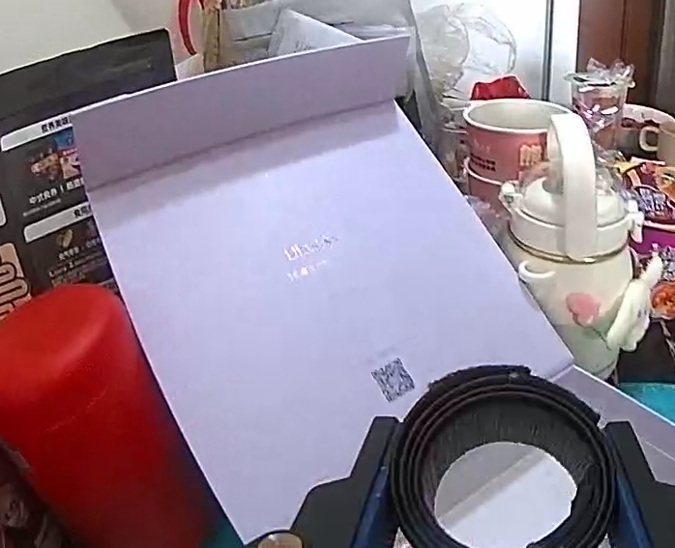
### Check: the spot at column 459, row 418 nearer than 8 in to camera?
yes

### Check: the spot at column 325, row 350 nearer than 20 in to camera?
yes

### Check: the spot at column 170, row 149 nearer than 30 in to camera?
yes

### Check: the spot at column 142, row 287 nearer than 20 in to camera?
yes

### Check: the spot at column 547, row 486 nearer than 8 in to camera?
no

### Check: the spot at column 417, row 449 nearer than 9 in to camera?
yes

